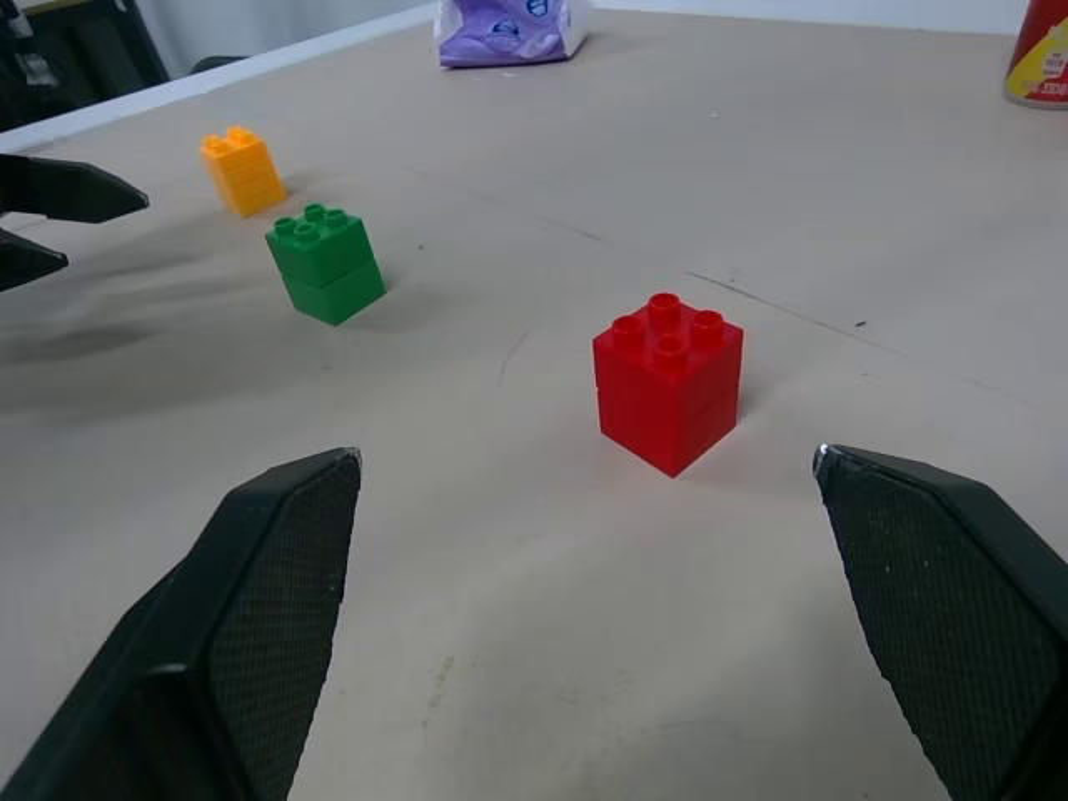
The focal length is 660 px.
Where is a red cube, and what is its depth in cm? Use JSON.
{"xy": [670, 357], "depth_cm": 16.8}
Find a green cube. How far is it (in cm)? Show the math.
Position in the image: (317, 246)
Opposite edges: (277, 265), (363, 224)
Apparent size = √((363 - 277)² + (265 - 224)²) = 95 px
True size ≈ 4.0 cm
Distance from the camera = focal length × true size / apparent size = 660 × 4.0 / 95 = 27.8 cm
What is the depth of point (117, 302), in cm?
32.9
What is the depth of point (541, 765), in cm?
13.3
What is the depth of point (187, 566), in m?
0.06
